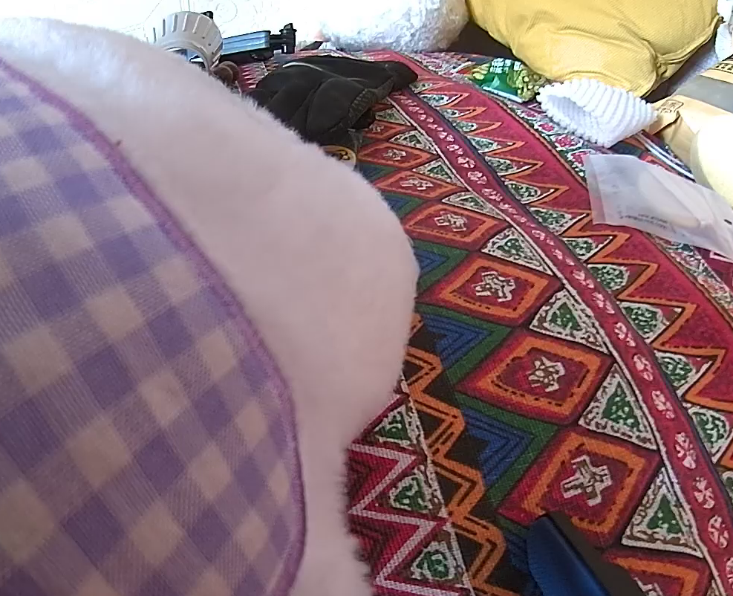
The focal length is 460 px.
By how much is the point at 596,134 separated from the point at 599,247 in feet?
0.48

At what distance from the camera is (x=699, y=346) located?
13.5cm

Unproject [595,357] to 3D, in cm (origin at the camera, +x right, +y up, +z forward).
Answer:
(7.3, -1.6, 13.2)

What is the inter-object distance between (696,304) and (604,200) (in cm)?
7.4

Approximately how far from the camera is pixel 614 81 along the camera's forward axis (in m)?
0.38

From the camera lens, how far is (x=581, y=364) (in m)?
0.13

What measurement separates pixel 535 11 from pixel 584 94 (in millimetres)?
235

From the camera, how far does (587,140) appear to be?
0.871 feet

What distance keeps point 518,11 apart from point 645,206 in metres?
0.39

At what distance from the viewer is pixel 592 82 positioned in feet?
0.99

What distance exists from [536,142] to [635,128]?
10.0cm

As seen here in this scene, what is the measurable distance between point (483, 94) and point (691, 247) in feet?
0.66

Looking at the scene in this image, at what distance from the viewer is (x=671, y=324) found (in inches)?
5.64

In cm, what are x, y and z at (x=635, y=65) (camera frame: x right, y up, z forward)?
(27.4, 24.9, 36.6)

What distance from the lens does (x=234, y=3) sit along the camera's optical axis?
1.628 ft

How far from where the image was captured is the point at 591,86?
0.979 feet

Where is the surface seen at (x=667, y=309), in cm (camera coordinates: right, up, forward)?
(11.6, 0.1, 14.9)

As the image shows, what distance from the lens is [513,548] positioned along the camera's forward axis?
90 millimetres
